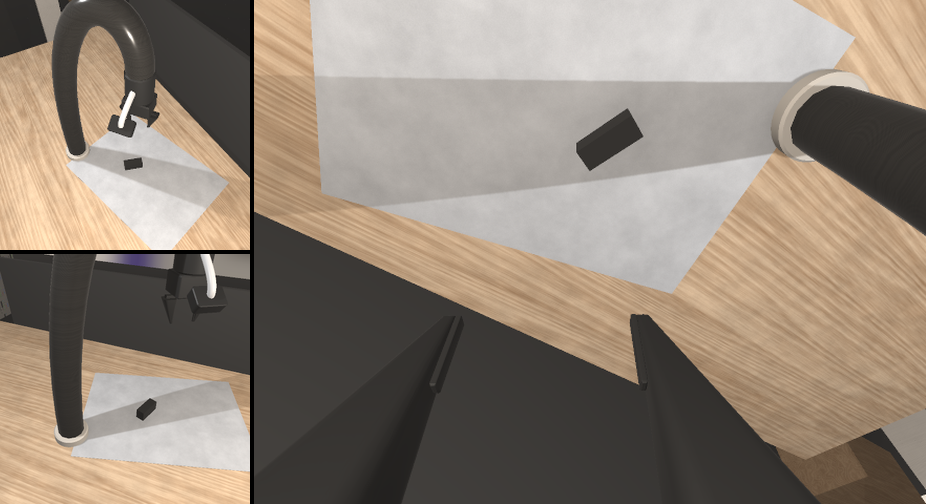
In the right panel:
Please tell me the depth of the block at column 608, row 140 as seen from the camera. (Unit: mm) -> The depth is 342 mm.
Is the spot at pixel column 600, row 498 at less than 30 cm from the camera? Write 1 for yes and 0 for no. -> 0
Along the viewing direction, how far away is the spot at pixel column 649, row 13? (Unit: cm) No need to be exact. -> It's 31 cm away.
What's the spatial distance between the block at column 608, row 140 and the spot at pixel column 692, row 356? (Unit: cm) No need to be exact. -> roughly 43 cm
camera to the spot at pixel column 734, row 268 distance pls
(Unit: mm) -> I'd say 487 mm.
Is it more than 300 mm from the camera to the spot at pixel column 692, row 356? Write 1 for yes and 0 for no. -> 1
